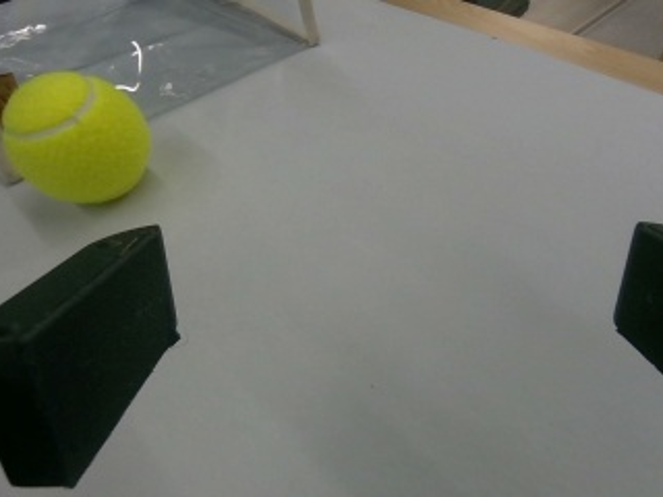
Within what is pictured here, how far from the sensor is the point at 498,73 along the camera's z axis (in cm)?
34.0

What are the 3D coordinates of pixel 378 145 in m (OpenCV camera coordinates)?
(0.030, -0.066, 0.288)

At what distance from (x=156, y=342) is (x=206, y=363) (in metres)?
0.117

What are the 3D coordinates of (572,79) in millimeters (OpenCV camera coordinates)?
(183, -128, 328)

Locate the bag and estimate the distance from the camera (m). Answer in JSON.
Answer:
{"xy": [131, 40], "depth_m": 0.403}

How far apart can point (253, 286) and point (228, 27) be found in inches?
11.57

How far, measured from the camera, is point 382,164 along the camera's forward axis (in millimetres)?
275

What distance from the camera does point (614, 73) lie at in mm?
369

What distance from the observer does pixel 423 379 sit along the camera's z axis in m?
0.183

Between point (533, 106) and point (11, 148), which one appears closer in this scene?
point (11, 148)

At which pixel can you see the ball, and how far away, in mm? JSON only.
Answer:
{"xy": [77, 133], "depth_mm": 221}

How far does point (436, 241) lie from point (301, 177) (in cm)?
9.1

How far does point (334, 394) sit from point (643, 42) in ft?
6.744

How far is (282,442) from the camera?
0.171m

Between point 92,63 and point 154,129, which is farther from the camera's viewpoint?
point 92,63

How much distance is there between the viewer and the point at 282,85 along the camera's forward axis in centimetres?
34.3

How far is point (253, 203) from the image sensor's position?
25.8 centimetres

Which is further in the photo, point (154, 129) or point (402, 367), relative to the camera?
point (154, 129)

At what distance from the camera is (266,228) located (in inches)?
9.66
